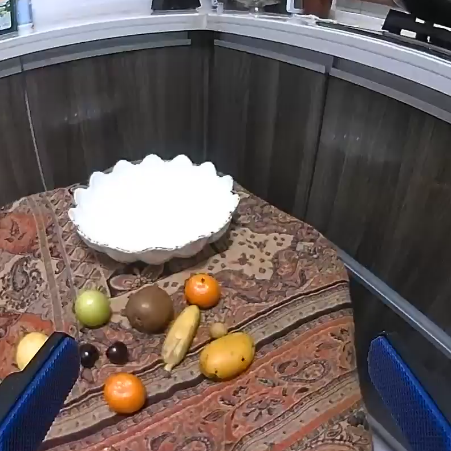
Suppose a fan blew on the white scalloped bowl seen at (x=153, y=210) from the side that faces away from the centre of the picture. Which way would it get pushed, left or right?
Right.
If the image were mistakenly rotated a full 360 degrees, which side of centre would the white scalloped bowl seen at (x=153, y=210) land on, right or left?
Left.
